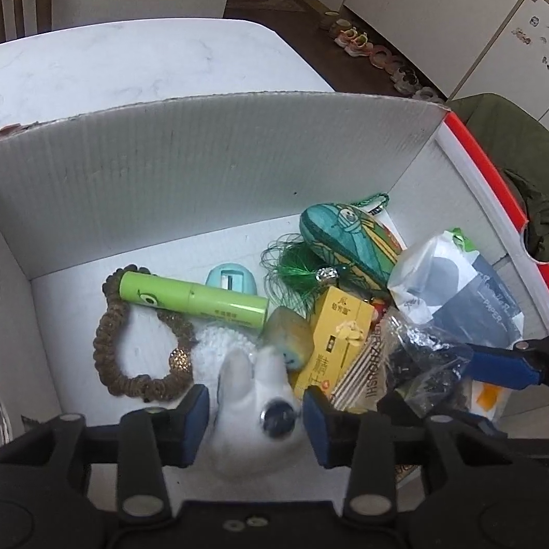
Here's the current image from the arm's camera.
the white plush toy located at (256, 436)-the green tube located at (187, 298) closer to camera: The white plush toy
